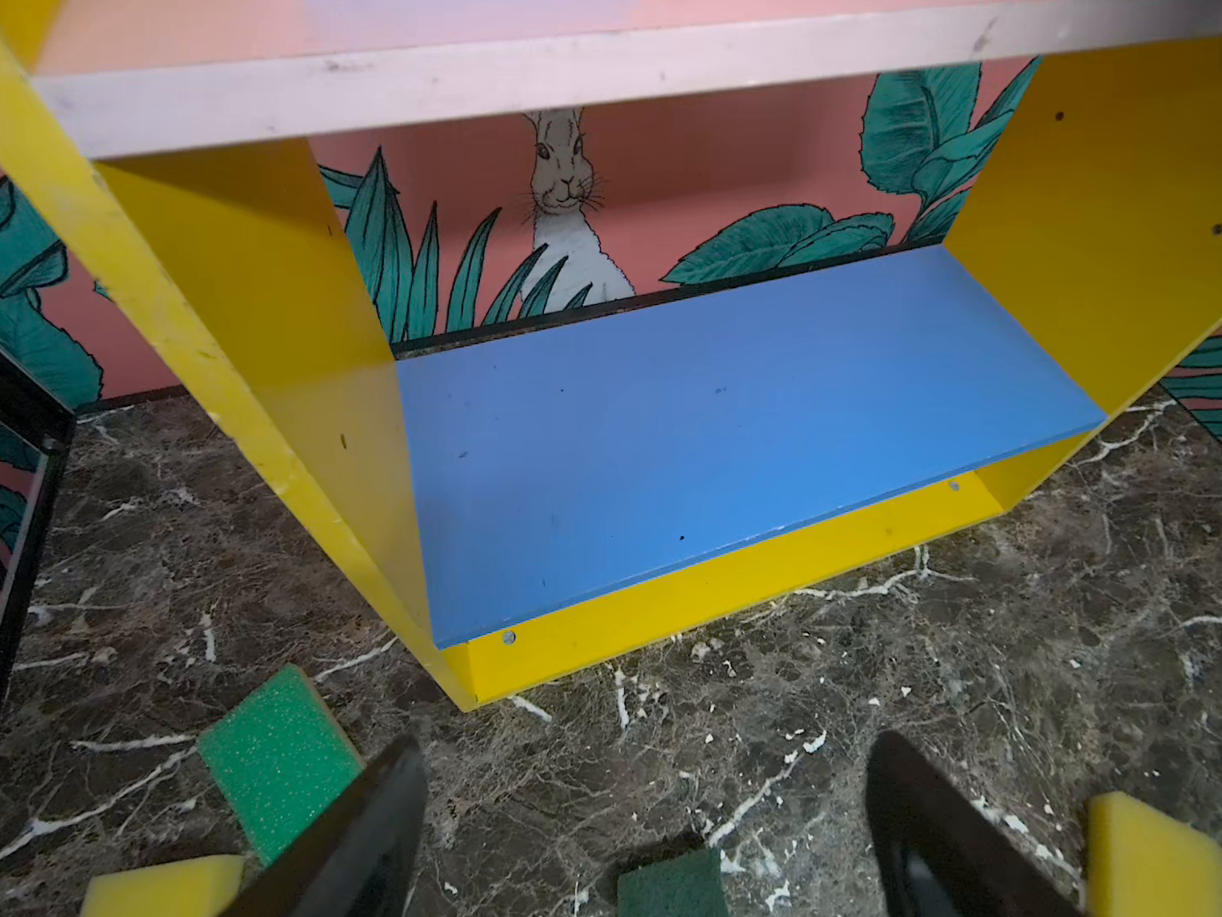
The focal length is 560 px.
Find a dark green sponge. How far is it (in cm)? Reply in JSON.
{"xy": [671, 894], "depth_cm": 34.7}
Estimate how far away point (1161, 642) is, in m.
0.475
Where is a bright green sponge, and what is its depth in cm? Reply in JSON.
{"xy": [282, 756], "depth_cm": 37.7}
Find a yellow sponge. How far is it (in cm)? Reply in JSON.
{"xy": [1155, 867], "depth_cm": 36.5}
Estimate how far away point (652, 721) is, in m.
0.421
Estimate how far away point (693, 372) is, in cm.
41.9
